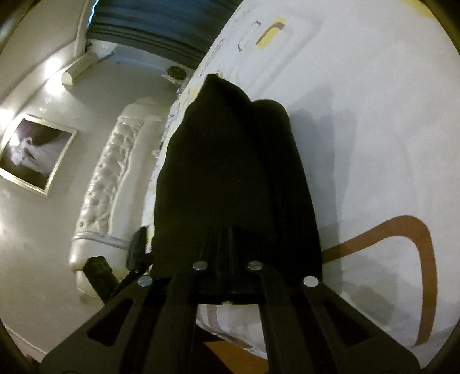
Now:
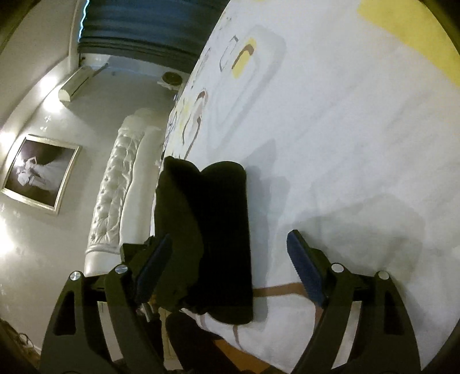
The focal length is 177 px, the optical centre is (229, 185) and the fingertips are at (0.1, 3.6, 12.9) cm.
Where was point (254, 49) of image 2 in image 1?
[284, 24]
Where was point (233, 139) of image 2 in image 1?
[266, 94]
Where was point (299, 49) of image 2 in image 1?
[339, 15]
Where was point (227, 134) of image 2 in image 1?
[257, 92]
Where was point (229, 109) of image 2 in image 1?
[257, 73]
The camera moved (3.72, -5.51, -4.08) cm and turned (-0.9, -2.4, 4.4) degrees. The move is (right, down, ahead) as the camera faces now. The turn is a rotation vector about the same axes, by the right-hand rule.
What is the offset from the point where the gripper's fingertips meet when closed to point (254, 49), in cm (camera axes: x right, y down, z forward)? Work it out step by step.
In image 1: (284, 24)
Lens distortion: too large to triangulate
Depth ≈ 21.5 cm
Right of the camera ≈ 3.9 cm
Down from the camera ≈ -21.5 cm
From the fingertips = (right, down, depth) - fingertips = (3.9, -21.5, 21.5) - (0.1, 3.6, 12.9) = (3.8, -25.1, 8.6) cm
Between the fingers? no
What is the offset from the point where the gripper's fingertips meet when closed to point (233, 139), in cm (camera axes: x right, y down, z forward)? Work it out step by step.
In image 1: (266, 94)
Lens distortion: too large to triangulate
Depth ≈ 22.4 cm
Right of the camera ≈ 0.5 cm
Down from the camera ≈ -6.0 cm
From the fingertips = (right, down, depth) - fingertips = (0.5, -6.0, 22.4) - (0.1, 3.6, 12.9) = (0.4, -9.6, 9.5) cm
Between the fingers? no
